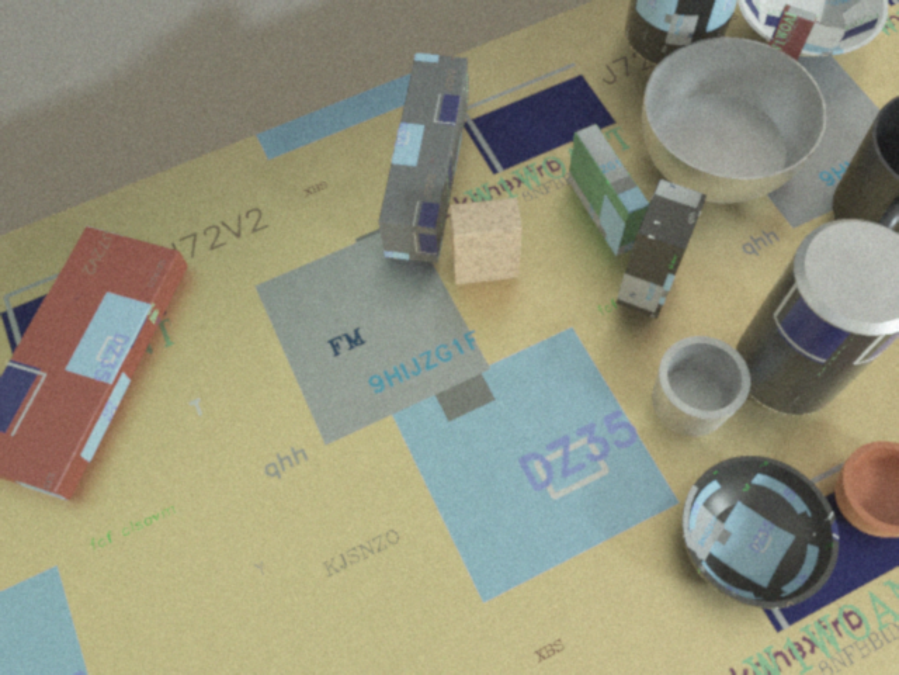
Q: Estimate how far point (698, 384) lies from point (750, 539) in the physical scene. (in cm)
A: 9.6 cm
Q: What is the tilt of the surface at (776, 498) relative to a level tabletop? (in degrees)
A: 38 deg
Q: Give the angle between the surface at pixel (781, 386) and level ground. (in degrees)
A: 90 deg
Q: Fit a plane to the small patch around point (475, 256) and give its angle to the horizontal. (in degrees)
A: 90 deg
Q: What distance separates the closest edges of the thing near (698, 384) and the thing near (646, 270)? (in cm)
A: 3.2 cm
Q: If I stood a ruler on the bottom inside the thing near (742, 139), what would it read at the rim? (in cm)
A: 4.3 cm
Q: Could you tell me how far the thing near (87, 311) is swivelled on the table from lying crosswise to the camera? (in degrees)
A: 72 deg
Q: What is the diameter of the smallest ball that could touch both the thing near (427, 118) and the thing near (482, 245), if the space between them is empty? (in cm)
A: 0.8 cm
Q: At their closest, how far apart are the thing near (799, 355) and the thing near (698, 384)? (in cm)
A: 0.7 cm
